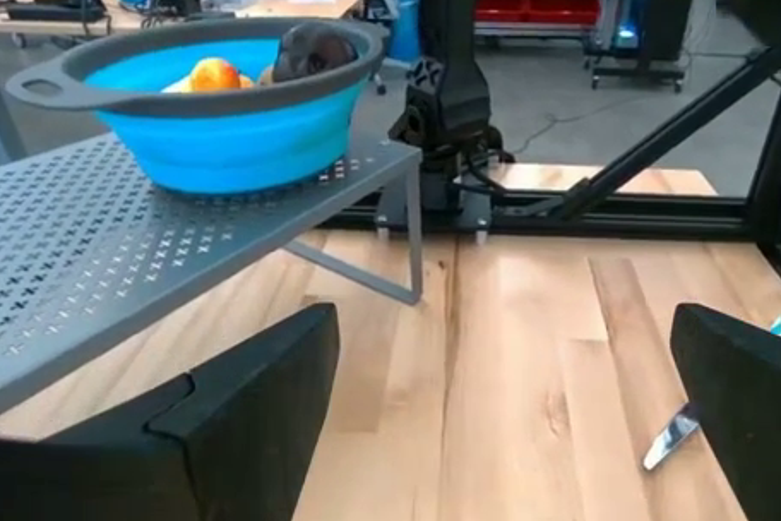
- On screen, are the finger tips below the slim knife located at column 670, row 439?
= no
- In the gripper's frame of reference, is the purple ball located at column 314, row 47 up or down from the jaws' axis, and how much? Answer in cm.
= 4.9 up
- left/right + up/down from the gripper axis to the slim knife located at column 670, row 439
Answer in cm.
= 13.6 right, 20.9 down
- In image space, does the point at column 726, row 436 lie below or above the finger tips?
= below
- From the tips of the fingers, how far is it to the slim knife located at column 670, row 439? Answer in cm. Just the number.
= 33.1
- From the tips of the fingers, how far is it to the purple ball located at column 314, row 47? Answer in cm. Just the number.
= 28.8
